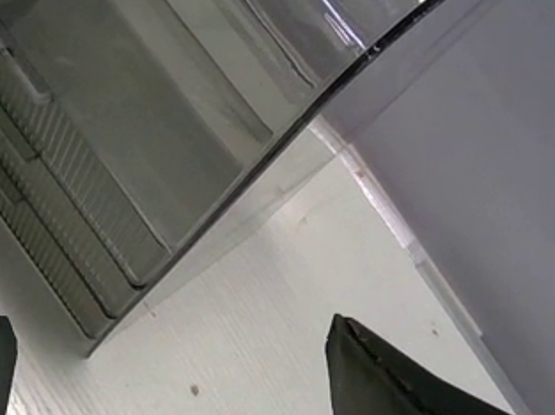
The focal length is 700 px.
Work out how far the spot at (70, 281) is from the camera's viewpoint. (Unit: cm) about 39.3cm
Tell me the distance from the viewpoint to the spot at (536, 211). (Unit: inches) about 19.2in
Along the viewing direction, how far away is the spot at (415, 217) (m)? about 0.569m
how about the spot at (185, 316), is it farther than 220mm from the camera yes
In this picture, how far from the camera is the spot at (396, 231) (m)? about 0.574m
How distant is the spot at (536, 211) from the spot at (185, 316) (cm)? about 24.6cm
